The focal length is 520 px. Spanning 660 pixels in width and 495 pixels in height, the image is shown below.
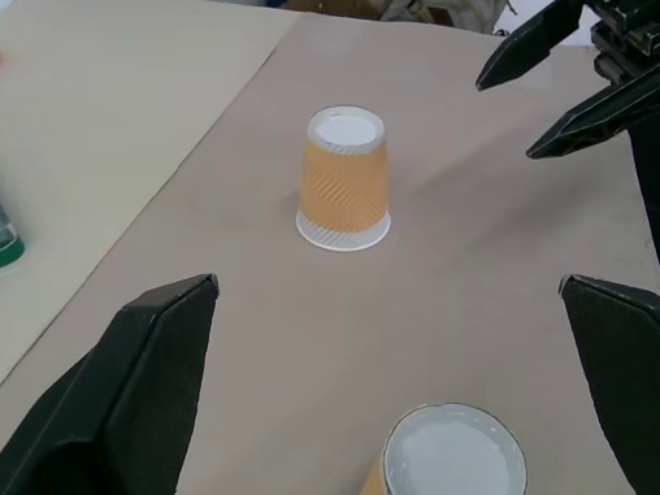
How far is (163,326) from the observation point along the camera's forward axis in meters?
0.076

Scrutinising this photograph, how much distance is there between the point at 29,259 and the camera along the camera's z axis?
14.73 inches

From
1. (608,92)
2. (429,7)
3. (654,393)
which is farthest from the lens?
(429,7)

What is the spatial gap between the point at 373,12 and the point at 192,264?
3.640 ft

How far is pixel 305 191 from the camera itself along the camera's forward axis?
1.205 ft

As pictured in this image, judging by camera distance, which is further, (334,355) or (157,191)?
(157,191)

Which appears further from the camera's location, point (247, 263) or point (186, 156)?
point (186, 156)

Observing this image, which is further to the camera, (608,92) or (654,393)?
(608,92)

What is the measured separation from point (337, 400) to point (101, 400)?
237mm

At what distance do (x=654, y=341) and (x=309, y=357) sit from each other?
24.9cm

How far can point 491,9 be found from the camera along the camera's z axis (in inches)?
46.86

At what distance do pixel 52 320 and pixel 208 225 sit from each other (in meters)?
0.126

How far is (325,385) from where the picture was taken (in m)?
0.295

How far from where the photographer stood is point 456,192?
16.68 inches

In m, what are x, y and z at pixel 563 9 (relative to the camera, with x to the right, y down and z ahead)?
(0.143, -0.146, 0.312)

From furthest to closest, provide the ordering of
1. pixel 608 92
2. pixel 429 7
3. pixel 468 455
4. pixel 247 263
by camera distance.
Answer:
pixel 429 7, pixel 247 263, pixel 608 92, pixel 468 455

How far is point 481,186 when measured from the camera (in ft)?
1.414

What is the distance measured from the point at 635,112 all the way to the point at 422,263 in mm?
161

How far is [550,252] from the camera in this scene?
1.223 ft

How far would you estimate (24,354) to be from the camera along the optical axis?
1.033ft

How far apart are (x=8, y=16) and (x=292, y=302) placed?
0.656m

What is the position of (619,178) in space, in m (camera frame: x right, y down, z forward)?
(0.251, -0.060, 0.438)

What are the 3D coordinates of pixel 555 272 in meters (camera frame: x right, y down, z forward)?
(0.160, 0.018, 0.358)
